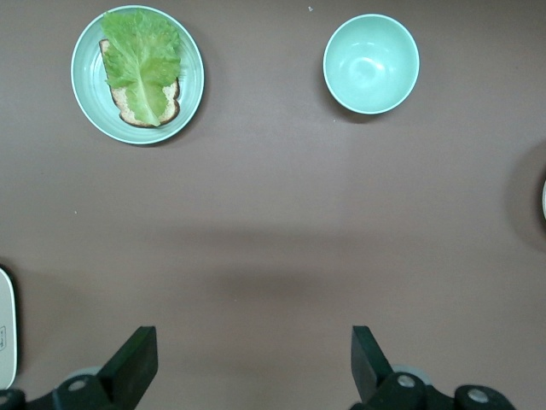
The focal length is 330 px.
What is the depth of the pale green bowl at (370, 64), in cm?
46.1
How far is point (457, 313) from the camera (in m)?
0.558
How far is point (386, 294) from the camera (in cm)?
55.4
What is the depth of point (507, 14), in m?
0.499
